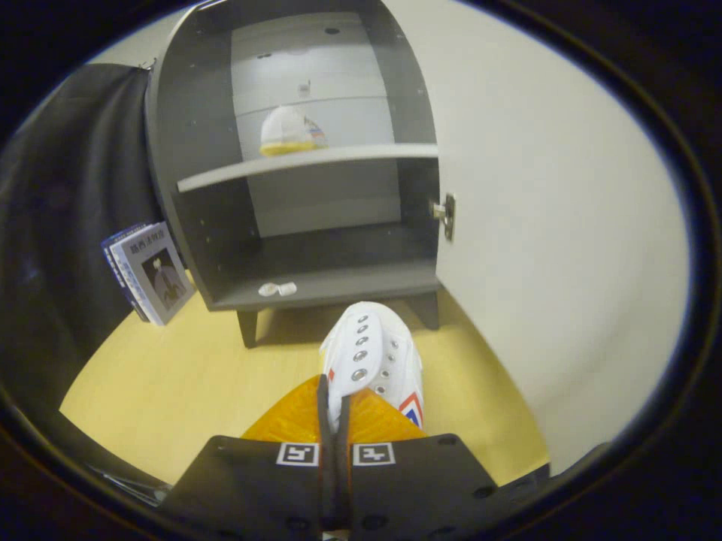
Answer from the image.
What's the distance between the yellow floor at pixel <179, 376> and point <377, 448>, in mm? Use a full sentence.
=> A straight line from the yellow floor at pixel <179, 376> to point <377, 448> would be 444 millimeters long.
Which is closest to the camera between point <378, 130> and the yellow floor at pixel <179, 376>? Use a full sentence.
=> Between point <378, 130> and the yellow floor at pixel <179, 376>, the lens is nearest to the yellow floor at pixel <179, 376>.
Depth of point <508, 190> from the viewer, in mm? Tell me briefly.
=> From the lens, point <508, 190> is about 174 millimeters away.
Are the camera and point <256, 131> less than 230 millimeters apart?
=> No.
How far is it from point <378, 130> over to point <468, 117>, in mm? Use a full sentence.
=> In the real scene, point <378, 130> and point <468, 117> are separated by 339 millimeters, point to point.
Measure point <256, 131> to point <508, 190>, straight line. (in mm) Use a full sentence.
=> Point <508, 190> lies at a distance from point <256, 131> of about 516 millimeters.
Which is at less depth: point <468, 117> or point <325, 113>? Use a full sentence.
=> Comparing point <468, 117> with point <325, 113>, the nearer to the camera is point <468, 117>.
